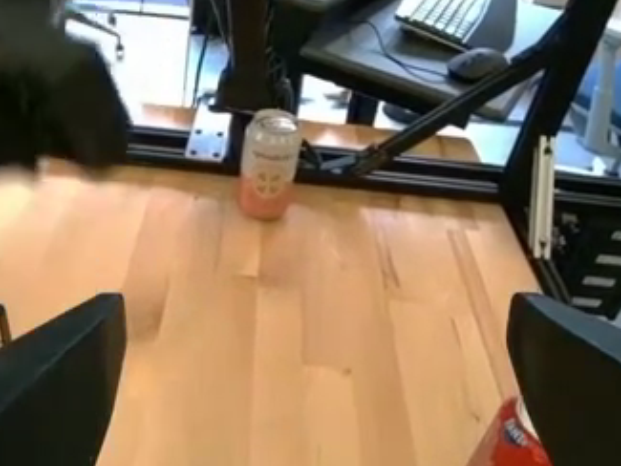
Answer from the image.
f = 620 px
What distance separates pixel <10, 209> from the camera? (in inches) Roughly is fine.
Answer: 27
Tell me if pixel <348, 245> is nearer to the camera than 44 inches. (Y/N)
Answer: Y
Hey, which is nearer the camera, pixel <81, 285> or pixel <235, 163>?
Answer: pixel <81, 285>
